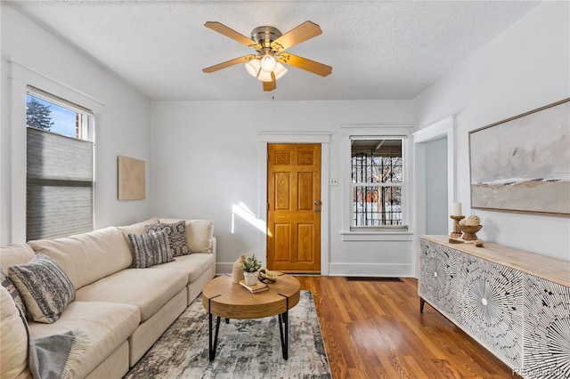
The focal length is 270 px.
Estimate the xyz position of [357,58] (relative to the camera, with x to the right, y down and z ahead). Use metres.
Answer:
(0.76, -1.37, 2.86)

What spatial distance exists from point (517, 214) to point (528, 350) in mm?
1065

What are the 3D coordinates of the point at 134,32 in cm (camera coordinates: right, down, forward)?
(-132, -138, 240)

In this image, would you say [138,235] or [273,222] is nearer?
[138,235]

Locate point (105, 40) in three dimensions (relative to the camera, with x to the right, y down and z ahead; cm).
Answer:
(-166, -138, 254)

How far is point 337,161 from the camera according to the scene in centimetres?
423

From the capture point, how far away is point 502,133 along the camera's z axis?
7.73 feet

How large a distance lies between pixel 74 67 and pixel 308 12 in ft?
7.67

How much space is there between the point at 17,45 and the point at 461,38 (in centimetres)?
370

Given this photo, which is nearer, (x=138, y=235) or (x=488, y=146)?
(x=488, y=146)

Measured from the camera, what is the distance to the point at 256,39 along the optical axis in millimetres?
2303

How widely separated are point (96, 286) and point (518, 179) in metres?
3.57

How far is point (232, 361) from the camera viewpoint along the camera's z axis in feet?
6.73

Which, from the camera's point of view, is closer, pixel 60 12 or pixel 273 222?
pixel 60 12

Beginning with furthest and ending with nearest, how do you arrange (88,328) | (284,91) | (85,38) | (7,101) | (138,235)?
(284,91) > (138,235) > (85,38) > (7,101) > (88,328)

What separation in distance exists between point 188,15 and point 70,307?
231 centimetres

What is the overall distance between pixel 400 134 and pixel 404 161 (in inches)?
16.4

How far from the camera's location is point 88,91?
9.54 ft

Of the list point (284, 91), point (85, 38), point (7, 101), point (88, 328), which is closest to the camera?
point (88, 328)

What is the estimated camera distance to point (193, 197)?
4258 millimetres

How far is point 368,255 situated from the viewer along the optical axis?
165 inches

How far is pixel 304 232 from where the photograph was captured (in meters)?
4.29

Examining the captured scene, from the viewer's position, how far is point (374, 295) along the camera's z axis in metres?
3.40
